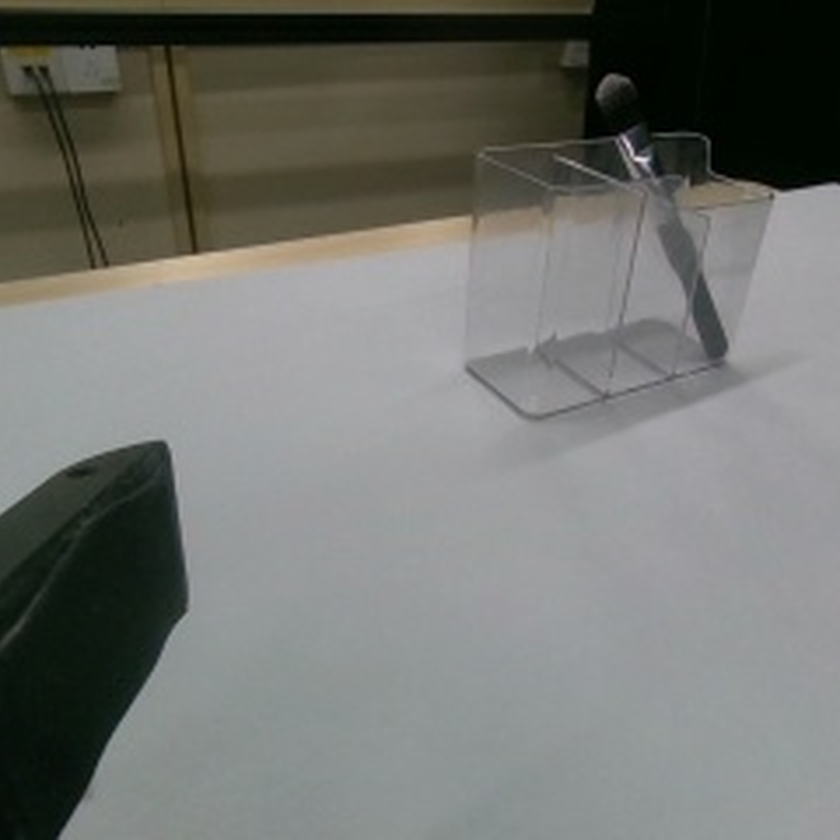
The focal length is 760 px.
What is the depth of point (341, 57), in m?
1.491
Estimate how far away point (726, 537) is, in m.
0.270
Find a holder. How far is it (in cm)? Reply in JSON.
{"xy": [610, 253], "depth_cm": 29.9}
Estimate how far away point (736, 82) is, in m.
1.237
